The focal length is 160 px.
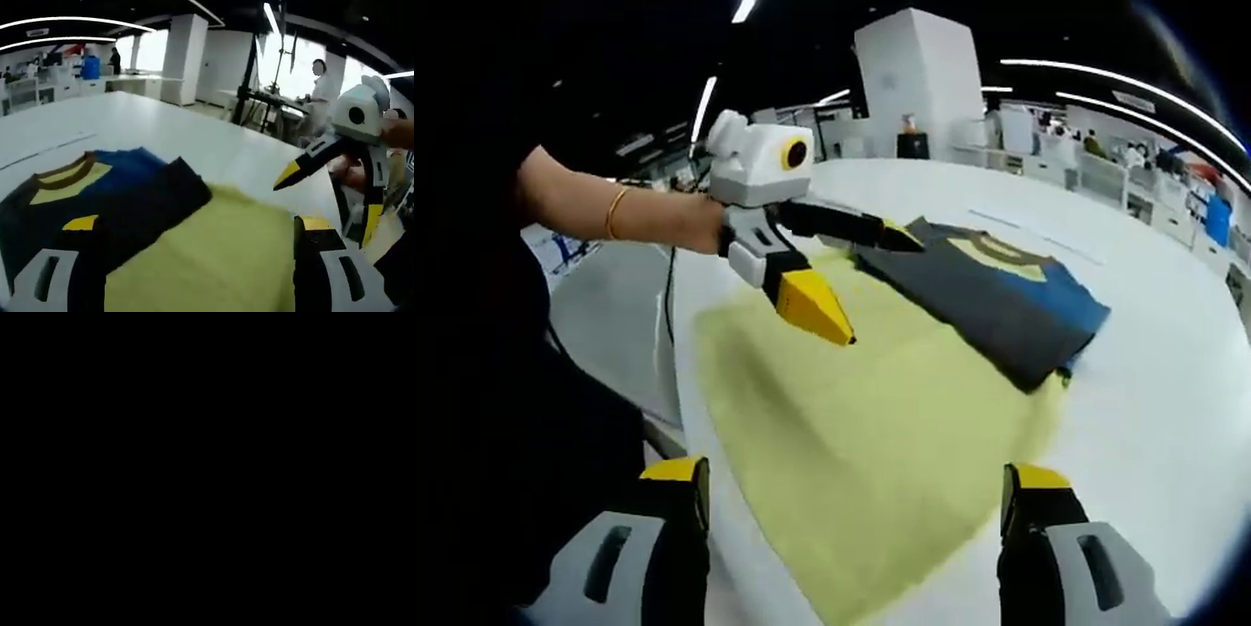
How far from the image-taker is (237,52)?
4.045m

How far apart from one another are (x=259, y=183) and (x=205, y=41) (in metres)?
4.888

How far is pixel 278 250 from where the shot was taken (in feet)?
0.547

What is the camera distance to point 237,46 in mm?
3987

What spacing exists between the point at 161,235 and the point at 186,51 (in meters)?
4.359

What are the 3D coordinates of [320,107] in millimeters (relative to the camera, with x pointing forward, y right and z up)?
(1491, 1304, 524)

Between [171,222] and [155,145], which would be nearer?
[171,222]

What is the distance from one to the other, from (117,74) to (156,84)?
1457 mm

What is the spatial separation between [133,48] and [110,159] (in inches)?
260.84

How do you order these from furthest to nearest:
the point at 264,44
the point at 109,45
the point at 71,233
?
the point at 109,45 → the point at 264,44 → the point at 71,233

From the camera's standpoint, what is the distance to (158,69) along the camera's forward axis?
15.595ft

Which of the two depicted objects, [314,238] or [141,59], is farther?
[141,59]

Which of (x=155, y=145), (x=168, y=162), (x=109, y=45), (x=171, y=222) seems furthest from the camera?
(x=109, y=45)

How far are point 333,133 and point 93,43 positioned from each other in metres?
7.597

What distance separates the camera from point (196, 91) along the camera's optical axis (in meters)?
4.944

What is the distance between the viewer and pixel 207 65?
4.542 meters

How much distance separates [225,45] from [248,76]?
444.9 cm

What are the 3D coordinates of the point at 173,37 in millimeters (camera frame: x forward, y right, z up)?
(3551, -873, 3176)

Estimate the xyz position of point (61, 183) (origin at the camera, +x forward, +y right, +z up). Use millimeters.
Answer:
(173, -218, -46)

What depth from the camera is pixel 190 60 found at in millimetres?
3766

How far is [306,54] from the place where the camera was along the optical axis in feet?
10.489

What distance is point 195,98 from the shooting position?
4.567m

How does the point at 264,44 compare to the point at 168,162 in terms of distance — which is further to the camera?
the point at 264,44
